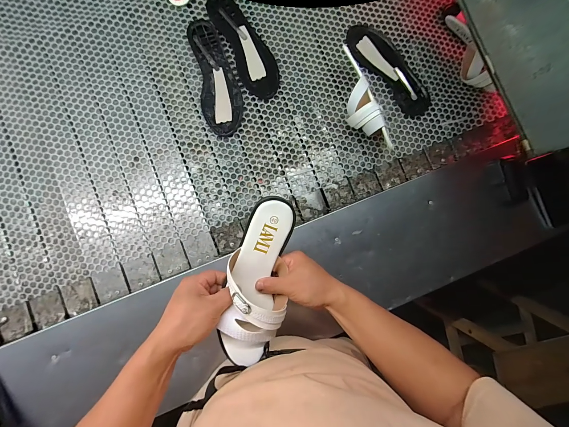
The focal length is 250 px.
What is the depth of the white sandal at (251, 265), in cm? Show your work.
Edges: (271, 196), (244, 366)
Actual size ≈ 24.4 cm
Size in pixels = √((271 - 244)² + (366 - 196)²) = 172 px
Distance from the camera = focal length × actual size / size in pixels = 250 × 24.4 / 172 = 35.5 cm
